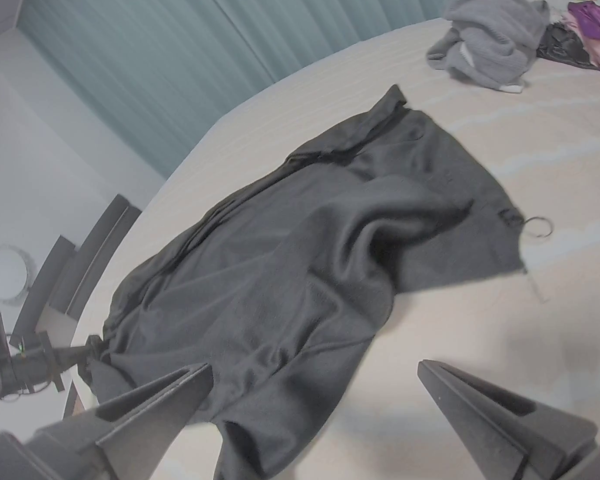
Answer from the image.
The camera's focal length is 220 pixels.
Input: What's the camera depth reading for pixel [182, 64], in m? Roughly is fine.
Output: around 1.25 meters
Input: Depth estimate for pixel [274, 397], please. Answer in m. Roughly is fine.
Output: around 0.12 meters
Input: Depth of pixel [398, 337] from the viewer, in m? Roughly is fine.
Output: around 0.11 meters
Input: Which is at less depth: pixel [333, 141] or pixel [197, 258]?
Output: pixel [333, 141]
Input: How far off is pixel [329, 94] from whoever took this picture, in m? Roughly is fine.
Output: around 0.42 meters
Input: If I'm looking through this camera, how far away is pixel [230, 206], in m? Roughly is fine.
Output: around 0.29 meters
